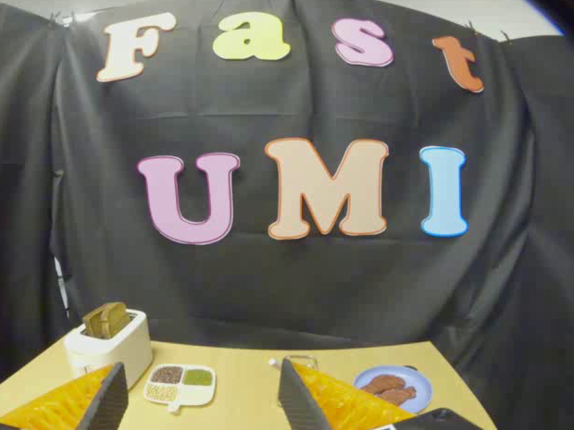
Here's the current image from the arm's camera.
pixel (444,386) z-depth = 55.3 cm
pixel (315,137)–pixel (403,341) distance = 75.8 cm
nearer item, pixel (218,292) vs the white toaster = the white toaster
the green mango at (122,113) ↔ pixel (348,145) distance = no green mango in this image
